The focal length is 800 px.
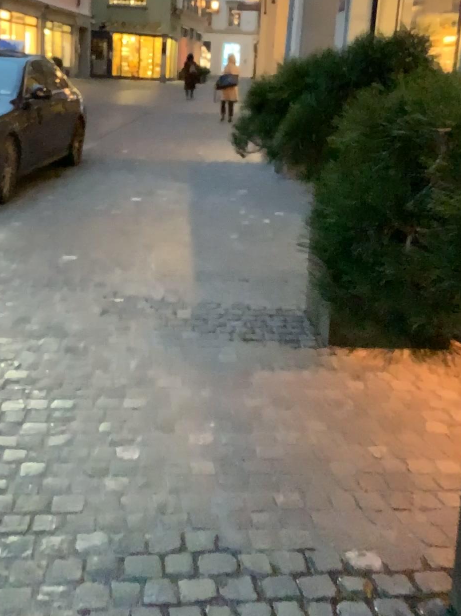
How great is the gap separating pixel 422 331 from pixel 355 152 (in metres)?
0.36

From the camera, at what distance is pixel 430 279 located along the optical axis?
1327 mm

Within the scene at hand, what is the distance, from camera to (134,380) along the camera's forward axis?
3412 mm

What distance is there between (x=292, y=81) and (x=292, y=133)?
0.29 meters

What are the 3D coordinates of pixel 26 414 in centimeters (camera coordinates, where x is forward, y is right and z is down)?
(304, -77, 40)

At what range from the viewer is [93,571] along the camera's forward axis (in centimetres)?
216

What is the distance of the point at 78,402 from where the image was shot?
3168 millimetres

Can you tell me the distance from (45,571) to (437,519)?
1154 millimetres

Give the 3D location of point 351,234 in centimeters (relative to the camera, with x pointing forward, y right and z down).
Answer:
(152, 23, -14)

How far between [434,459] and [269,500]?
642 mm

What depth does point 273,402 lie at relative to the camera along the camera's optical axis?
10.7 feet

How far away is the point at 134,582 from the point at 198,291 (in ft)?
8.88

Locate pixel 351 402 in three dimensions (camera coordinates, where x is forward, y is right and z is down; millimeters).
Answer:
(3271, 481, 374)

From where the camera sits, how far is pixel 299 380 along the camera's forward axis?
3.49 m

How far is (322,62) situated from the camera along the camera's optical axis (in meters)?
3.74

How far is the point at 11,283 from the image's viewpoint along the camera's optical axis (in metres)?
4.76

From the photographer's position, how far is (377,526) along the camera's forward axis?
7.99 feet
